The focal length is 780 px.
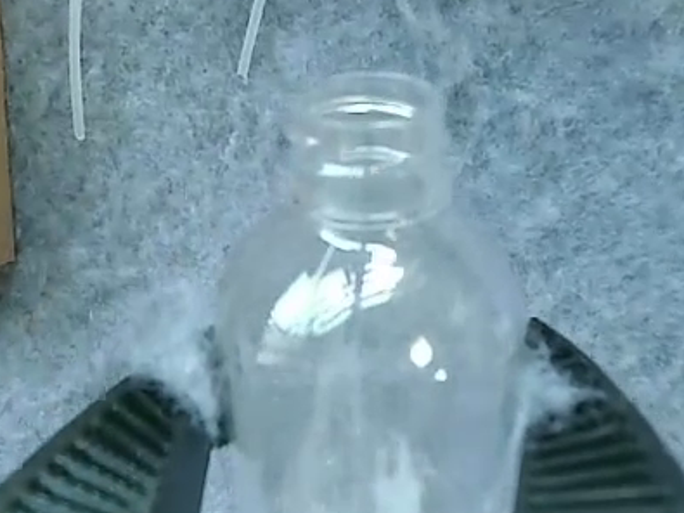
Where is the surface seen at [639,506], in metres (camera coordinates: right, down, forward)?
(0.033, 0.028, 0.093)

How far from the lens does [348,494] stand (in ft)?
0.419

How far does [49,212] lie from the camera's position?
0.767 feet

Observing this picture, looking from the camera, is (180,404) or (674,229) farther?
(674,229)

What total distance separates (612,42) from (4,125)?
17.3 cm

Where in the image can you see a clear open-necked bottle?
(367, 288)

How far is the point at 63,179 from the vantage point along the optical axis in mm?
232

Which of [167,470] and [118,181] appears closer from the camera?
[167,470]

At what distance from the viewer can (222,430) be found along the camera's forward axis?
0.119 meters

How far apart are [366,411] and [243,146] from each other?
0.120 metres

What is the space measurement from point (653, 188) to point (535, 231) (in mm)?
32

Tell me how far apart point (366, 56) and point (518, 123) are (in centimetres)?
4.6

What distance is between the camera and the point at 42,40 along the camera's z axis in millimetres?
224

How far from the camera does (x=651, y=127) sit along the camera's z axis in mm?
216

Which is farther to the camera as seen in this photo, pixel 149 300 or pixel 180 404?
pixel 149 300

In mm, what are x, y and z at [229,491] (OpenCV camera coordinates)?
(-35, 74, 246)

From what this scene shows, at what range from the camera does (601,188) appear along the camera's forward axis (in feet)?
0.720

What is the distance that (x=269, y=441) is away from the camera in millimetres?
123
